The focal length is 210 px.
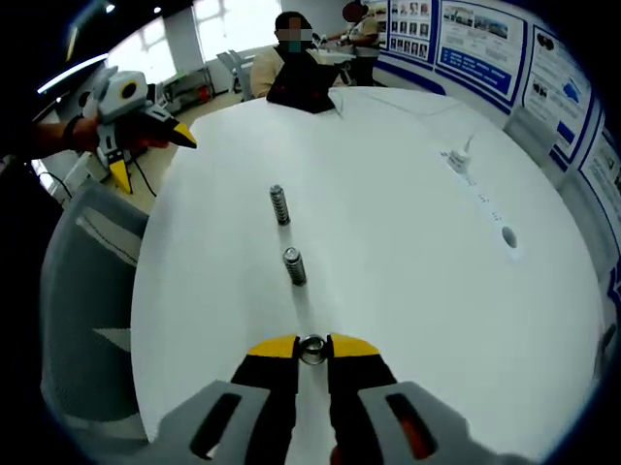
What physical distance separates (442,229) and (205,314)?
315 millimetres

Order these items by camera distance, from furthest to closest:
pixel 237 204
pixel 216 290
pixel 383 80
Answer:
pixel 383 80 → pixel 237 204 → pixel 216 290

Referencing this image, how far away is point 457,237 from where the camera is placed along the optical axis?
22.8 centimetres

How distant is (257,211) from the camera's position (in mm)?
267

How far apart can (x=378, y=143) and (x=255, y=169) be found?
0.23 meters

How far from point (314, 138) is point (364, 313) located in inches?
12.95

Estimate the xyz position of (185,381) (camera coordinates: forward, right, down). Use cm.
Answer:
(14.9, -14.0, 15.4)

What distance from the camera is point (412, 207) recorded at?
25.9cm

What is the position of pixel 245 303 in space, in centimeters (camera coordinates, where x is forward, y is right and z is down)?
(20.0, -7.3, 6.8)

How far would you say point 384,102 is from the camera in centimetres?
49.1

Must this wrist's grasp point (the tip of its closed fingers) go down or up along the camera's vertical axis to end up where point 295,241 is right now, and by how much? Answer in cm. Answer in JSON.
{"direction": "up", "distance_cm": 6.0}

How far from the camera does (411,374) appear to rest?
0.15m

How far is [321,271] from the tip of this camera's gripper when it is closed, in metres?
0.10

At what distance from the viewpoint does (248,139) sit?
383mm

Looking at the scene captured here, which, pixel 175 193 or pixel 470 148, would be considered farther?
pixel 470 148

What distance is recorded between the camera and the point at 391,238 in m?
0.23

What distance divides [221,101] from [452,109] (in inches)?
150.92

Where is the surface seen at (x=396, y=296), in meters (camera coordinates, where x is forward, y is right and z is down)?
(0.196, 0.086, 0.060)

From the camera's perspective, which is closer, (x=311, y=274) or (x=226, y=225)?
(x=311, y=274)

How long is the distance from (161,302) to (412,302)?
0.30 meters

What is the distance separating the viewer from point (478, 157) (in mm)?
340

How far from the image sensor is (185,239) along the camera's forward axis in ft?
0.82

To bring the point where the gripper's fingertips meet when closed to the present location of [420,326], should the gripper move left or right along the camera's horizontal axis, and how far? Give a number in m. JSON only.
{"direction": "right", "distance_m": 0.105}

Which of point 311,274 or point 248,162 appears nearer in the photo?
point 311,274

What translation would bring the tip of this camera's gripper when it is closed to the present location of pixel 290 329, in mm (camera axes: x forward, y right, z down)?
(59, -27, 26)

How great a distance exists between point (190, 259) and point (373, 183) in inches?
10.92

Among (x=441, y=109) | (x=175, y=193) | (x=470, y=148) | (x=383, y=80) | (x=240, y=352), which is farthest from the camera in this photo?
(x=383, y=80)
